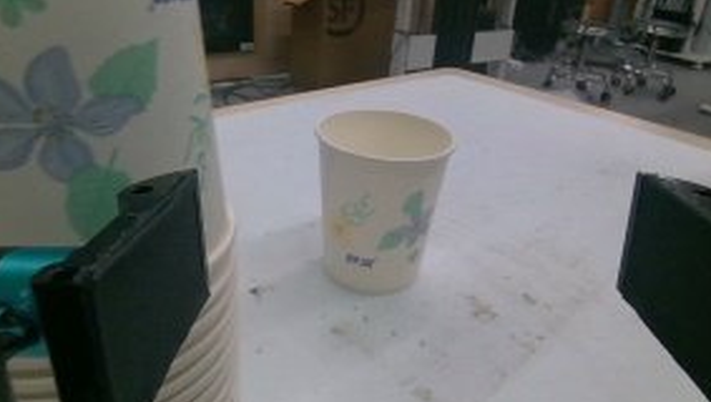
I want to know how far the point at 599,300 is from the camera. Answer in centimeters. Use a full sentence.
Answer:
Seen from the camera, the point at 599,300 lies at a depth of 29.6 cm.
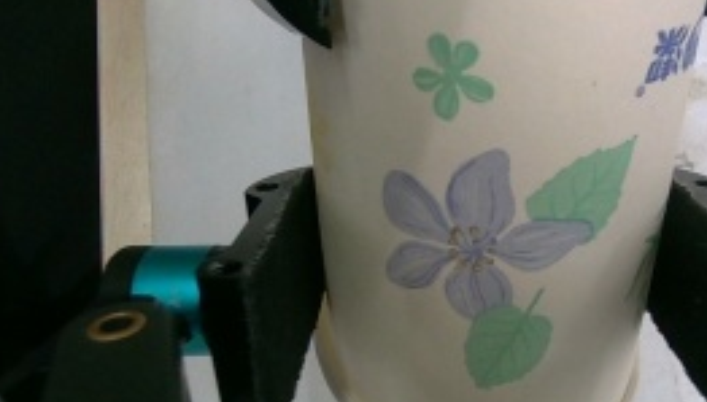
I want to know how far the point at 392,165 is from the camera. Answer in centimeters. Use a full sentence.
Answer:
Seen from the camera, the point at 392,165 lies at a depth of 7.8 cm.
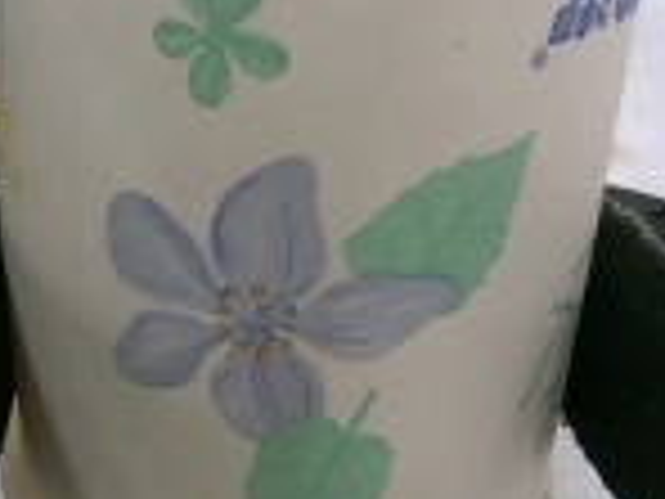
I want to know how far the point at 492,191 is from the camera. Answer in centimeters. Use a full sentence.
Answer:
Seen from the camera, the point at 492,191 lies at a depth of 8.1 cm.
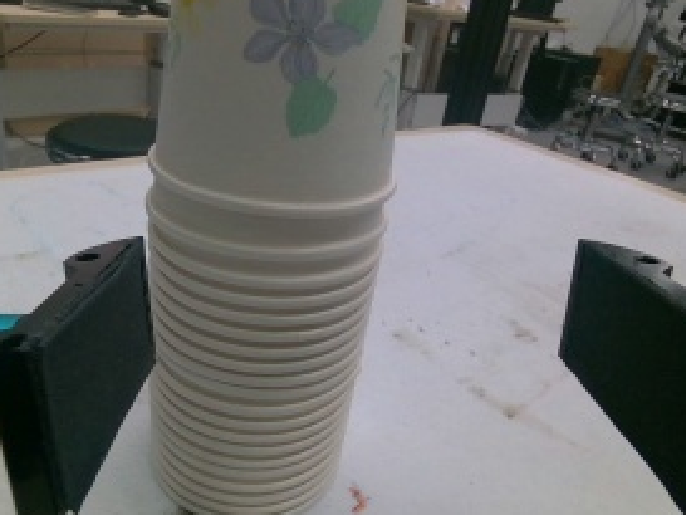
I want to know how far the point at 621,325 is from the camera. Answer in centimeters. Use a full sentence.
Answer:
Seen from the camera, the point at 621,325 lies at a depth of 9.1 cm.
